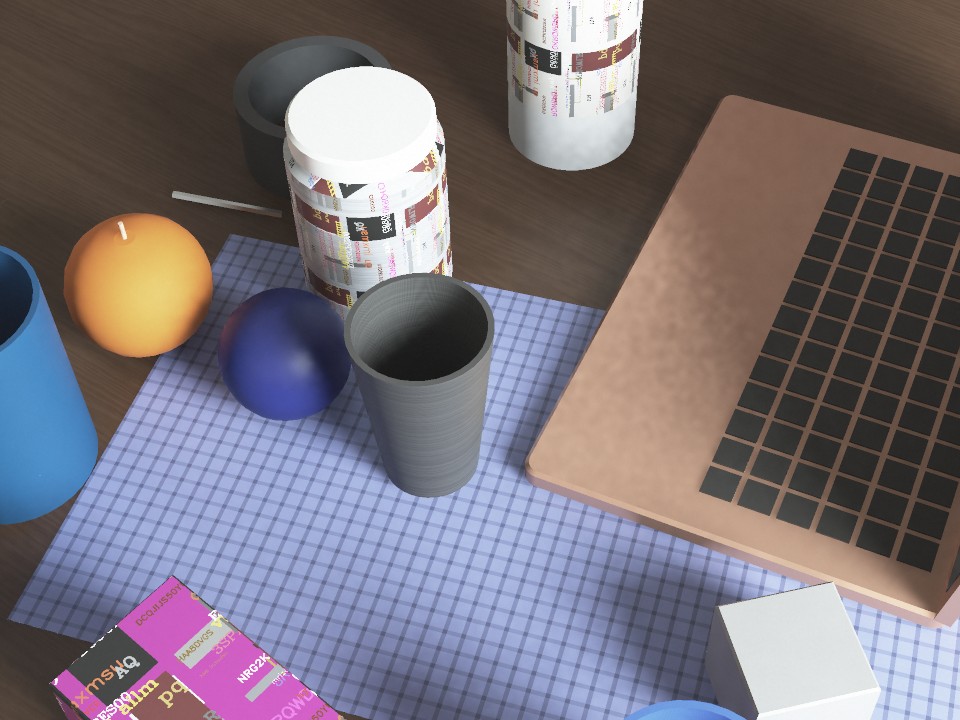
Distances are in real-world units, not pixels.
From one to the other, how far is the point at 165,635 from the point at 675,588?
0.23m

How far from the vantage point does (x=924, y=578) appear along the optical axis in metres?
0.66

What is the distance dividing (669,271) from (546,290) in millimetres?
68

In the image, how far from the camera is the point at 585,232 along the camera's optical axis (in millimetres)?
828

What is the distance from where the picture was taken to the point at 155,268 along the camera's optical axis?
730mm

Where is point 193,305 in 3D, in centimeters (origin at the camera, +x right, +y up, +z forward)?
(-14.6, 2.8, 74.6)

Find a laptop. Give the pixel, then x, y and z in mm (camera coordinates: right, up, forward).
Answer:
(785, 364), at (156, -2, 745)

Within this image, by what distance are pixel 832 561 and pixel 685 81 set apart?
1.180 feet

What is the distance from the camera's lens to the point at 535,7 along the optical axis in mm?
781

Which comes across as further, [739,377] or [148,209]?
[148,209]

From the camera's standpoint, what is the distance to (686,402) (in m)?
0.73

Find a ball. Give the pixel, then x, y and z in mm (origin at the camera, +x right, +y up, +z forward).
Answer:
(284, 354), at (-93, 3, 699)

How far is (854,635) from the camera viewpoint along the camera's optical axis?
0.60 meters

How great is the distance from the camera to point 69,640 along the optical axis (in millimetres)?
669

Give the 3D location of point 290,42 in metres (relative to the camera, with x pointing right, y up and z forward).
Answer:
(-0.113, 0.189, 0.870)

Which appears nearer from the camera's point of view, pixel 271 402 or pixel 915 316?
pixel 271 402

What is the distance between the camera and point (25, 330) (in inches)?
25.20

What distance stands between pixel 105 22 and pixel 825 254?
0.50 m

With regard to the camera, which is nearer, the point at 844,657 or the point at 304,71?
the point at 844,657
